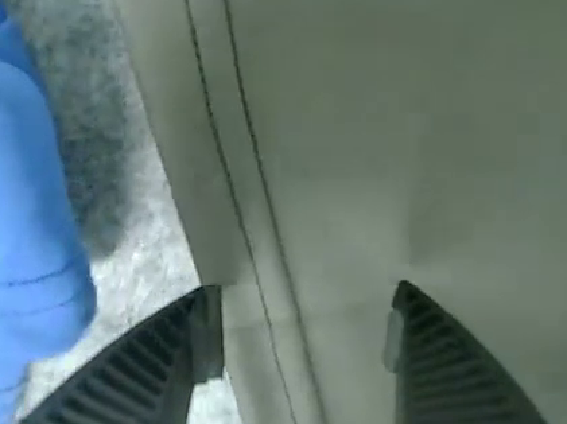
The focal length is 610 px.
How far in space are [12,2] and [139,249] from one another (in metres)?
0.06

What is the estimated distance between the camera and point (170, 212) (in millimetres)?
137

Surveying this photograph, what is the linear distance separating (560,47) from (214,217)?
0.08 meters

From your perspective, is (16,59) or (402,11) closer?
(16,59)

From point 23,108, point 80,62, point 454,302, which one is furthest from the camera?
point 454,302

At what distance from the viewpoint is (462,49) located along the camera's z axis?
132mm

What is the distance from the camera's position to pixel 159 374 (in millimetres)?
103

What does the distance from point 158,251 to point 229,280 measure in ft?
0.06

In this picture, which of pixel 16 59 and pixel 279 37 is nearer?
pixel 16 59

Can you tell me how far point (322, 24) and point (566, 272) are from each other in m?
0.08

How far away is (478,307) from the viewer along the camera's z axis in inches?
5.84

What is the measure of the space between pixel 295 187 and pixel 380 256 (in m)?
0.03

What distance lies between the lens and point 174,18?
12.1 centimetres

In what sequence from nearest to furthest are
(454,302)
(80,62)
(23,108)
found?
(23,108) → (80,62) → (454,302)

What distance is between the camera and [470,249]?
14.6 cm

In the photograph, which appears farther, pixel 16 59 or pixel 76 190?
pixel 76 190

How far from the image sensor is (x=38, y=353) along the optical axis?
0.11 metres

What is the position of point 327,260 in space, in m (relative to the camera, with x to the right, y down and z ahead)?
(0.010, 0.011, 0.144)

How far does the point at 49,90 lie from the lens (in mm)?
126

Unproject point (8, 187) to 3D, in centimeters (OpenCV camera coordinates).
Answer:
(-4.4, -0.4, 9.5)

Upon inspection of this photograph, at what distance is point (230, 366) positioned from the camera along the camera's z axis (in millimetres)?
146

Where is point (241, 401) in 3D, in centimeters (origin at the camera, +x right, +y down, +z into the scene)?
(-1.0, 4.6, 14.9)
